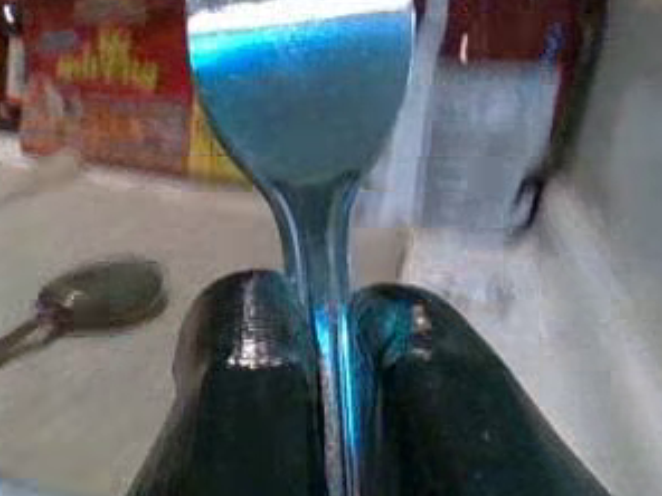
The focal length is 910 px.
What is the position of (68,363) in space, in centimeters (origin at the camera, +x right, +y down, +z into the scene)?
(-8.4, 3.7, 28.5)

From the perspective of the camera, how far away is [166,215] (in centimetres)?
47.9

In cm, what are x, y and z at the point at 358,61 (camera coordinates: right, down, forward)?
(0.3, -2.3, 11.0)

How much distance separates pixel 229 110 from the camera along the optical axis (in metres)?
0.111

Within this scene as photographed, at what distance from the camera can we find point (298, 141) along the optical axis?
11.0cm

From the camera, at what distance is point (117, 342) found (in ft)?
1.000

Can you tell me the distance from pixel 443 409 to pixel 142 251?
0.355 metres

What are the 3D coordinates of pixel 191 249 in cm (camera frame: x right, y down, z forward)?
(-6.7, 0.1, 42.7)

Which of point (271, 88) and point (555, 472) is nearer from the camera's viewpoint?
point (555, 472)

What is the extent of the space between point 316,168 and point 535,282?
347 mm

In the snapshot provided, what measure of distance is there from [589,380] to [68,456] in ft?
0.522

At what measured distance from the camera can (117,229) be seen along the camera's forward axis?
0.440m

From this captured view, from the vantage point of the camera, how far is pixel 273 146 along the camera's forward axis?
0.362 ft

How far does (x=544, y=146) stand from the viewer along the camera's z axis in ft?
1.648

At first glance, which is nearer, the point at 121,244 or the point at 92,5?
the point at 121,244

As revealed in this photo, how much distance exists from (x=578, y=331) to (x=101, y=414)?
0.171 metres

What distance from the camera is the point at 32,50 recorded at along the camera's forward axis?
569 millimetres

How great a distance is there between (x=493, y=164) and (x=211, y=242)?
168 mm

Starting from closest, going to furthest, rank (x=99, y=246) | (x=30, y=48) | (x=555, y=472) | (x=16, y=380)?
(x=555, y=472), (x=16, y=380), (x=99, y=246), (x=30, y=48)

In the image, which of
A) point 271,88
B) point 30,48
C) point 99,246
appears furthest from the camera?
point 30,48

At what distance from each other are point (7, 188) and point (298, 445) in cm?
45.3

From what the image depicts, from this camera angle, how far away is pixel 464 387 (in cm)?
7.5

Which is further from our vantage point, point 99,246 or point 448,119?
point 448,119
